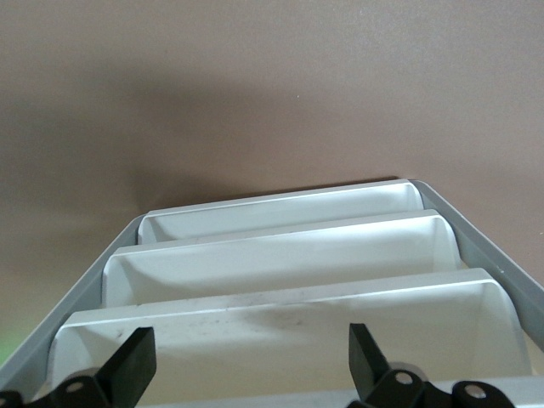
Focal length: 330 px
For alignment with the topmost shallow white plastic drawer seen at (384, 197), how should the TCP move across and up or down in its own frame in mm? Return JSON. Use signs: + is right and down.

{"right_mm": 110, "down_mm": -59}

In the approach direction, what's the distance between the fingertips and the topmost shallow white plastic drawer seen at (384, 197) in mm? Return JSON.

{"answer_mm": 139}

